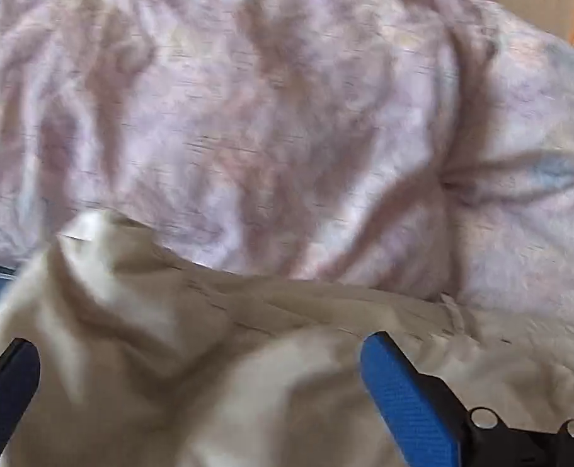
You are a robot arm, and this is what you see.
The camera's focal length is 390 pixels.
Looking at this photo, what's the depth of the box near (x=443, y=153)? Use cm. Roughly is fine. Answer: No box in this image.
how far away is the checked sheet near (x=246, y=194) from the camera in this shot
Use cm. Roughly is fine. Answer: Can't see any checked sheet.
Guess how far the bulky pink floral duvet near (x=203, y=101) is from the lens. Use cm. Roughly is fine. Answer: About 24 centimeters.
